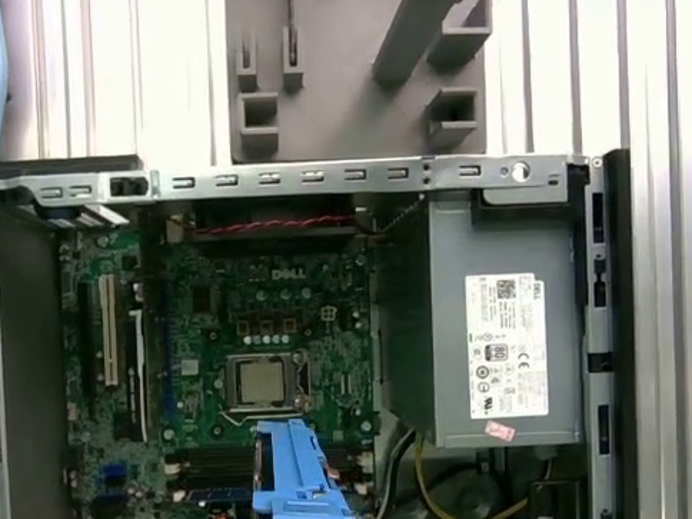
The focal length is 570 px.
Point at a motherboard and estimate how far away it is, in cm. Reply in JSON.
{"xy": [196, 342], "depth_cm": 44.7}
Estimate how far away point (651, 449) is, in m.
0.461
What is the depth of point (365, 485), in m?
0.431
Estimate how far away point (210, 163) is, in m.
0.456
